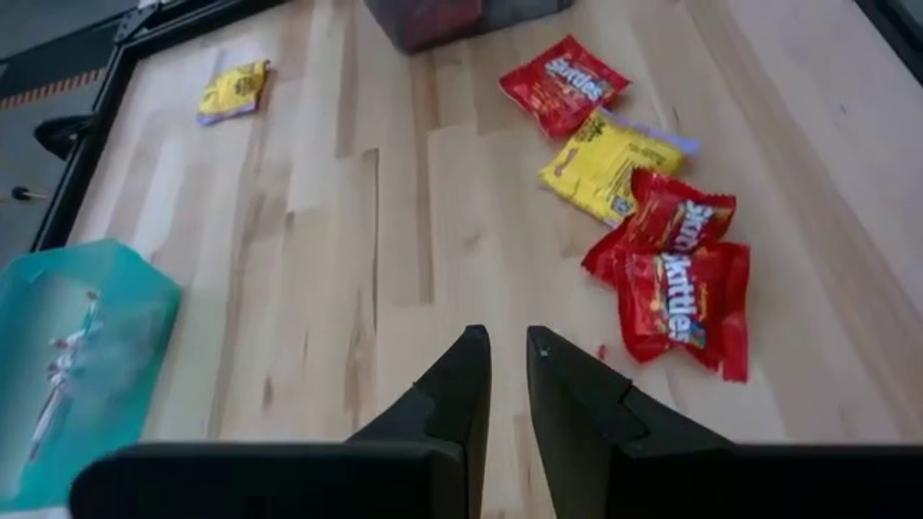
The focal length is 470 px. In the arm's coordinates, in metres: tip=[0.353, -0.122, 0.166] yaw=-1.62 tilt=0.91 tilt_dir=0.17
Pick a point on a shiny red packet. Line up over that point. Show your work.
Shiny red packet: pixel (681, 218)
Where the gripper would land: (572, 453)
Gap right in the picture ≈ 0.077 m
Gap up in the picture ≈ 0.118 m
Picture right, in the arm's axes = (cos(yaw), sin(yaw)) = (cos(-1.62), sin(-1.62)) = (-0.049, -0.999)
Picture up, in the arm's axes = (-sin(yaw), cos(yaw)) = (0.999, -0.049)
Move = gap right × picture right + gap up × picture up = 0.077 × (-0.049, -0.999) + 0.118 × (0.999, -0.049) = (0.114, -0.083) m
Goal = tip + move = (0.353, -0.122) + (0.114, -0.083) = (0.467, -0.205) m
Length of the move = √(0.114² + (-0.083)²) = 0.141 m
Lined up before moving (within 0.02 m)? 0.141 ≥ 0.02, so no
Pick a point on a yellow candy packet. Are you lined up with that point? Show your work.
Yellow candy packet: pixel (613, 146)
Where the gripper would land: (572, 453)
Gap right in the picture ≈ 0.049 m
Gap up in the picture ≈ 0.181 m
Picture right, in the arm's axes = (cos(yaw), sin(yaw)) = (cos(-1.62), sin(-1.62)) = (-0.049, -0.999)
Picture up, in the arm's axes = (-sin(yaw), cos(yaw)) = (0.999, -0.049)
Move = gap right × picture right + gap up × picture up = 0.049 × (-0.049, -0.999) + 0.181 × (0.999, -0.049) = (0.178, -0.058) m
Goal = tip + move = (0.353, -0.122) + (0.178, -0.058) = (0.531, -0.180) m
Length of the move = √(0.178² + (-0.058)²) = 0.187 m
Lined up (within 0.02 m)? 0.187 ≥ 0.02, so no
